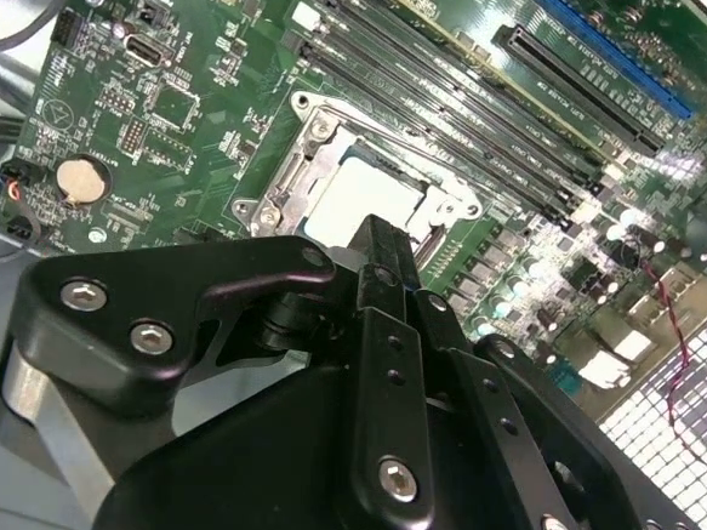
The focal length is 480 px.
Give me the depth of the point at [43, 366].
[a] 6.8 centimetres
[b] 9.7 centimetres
[a] 6.8 centimetres
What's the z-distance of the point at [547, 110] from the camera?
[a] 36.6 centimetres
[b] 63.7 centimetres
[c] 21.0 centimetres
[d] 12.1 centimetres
[c] 21.0 centimetres
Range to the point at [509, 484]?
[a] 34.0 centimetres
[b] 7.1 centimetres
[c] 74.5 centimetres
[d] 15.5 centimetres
[b] 7.1 centimetres
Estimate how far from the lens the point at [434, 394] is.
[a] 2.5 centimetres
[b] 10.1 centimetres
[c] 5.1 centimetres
[b] 10.1 centimetres
